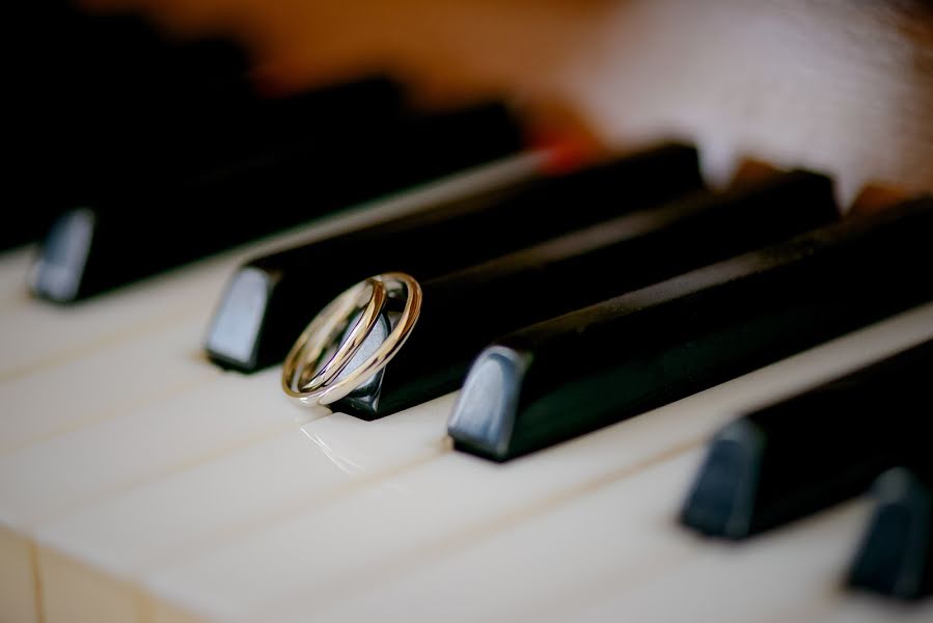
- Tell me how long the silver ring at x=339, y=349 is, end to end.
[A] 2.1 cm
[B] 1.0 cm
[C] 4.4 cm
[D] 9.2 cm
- A
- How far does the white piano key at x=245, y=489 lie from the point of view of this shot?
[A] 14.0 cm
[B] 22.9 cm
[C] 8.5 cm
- B
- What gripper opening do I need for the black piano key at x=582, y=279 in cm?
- 0.9 cm
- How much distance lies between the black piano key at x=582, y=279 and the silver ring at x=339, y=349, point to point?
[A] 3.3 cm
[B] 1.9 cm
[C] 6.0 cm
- A
